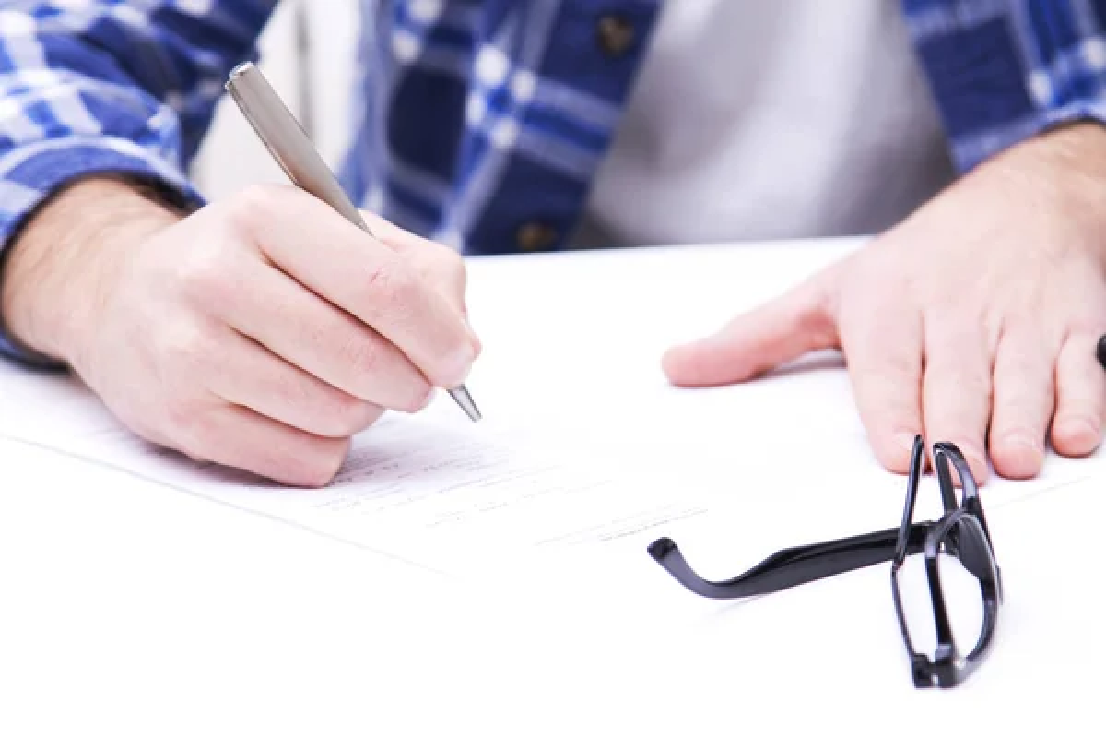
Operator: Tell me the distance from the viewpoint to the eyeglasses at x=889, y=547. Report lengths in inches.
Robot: 21.6 in or so.
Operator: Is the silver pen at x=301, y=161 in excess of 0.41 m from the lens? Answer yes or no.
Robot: Yes.
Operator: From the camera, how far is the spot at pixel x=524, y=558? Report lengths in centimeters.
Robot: I'd say 56.1 cm.
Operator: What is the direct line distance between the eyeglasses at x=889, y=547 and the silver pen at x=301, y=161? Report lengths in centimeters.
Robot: Approximately 22.5 cm.
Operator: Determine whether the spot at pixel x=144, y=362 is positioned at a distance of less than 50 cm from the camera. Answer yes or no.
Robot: No.
